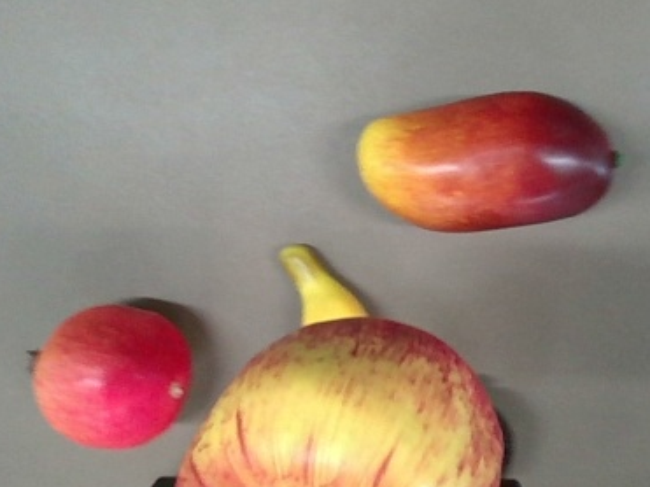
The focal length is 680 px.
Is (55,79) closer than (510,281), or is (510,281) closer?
(510,281)

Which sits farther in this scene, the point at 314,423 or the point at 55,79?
the point at 55,79

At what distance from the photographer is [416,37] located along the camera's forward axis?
352mm

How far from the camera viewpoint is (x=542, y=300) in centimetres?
36.3

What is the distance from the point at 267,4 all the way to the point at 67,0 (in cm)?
11.0

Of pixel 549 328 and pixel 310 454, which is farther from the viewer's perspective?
pixel 549 328

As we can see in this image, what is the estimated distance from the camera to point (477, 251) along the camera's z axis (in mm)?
365

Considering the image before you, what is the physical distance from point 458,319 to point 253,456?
0.865 feet

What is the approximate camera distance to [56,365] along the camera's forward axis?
34.8 centimetres

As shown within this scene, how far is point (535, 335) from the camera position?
1.205ft

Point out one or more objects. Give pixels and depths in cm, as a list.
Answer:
- banana (319, 288): 36.3 cm
- plain pinkish-red fruit (113, 375): 34.2 cm
- apple (339, 442): 12.1 cm

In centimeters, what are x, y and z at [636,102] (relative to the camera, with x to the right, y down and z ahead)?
(16.0, -7.2, 33.8)

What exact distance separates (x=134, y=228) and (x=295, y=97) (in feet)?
0.392

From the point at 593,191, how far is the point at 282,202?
0.537 feet

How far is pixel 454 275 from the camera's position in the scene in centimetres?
37.0

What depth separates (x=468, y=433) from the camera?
128 millimetres

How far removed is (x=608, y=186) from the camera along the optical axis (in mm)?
347

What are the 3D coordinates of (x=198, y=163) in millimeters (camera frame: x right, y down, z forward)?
(-69, -43, 384)
